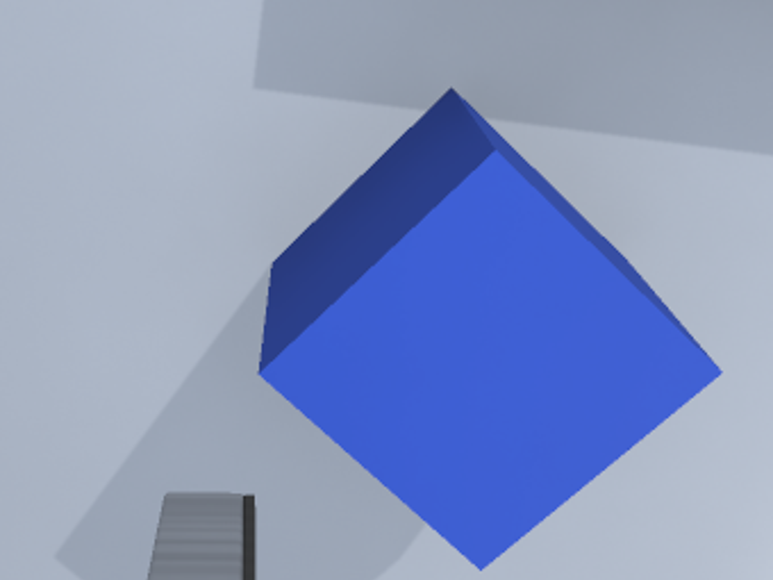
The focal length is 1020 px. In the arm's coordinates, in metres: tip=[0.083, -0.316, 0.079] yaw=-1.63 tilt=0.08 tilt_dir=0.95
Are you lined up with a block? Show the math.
Block: at (471, 335)
Spot straight below the gripper: (518, 414)
Error right in the image ≈ -0.007 m
Error up in the image ≈ 0.012 m
Image right, in the arm's axes = (cos(yaw), sin(yaw)) = (cos(-1.63), sin(-1.63)) = (-0.059, -0.998)
Image up, in the arm's axes = (-sin(yaw), cos(yaw)) = (0.998, -0.059)
Move = error right × image right + error up × image up = -0.007 × (-0.059, -0.998) + 0.012 × (0.998, -0.059) = (0.012, 0.006) m
Target = tip + move = (0.083, -0.316) + (0.012, 0.006) = (0.095, -0.310) m
Distance to move = √(0.012² + 0.006²) = 0.013 m
Lined up (within 0.02 m)? 0.013 < 0.02, so yes
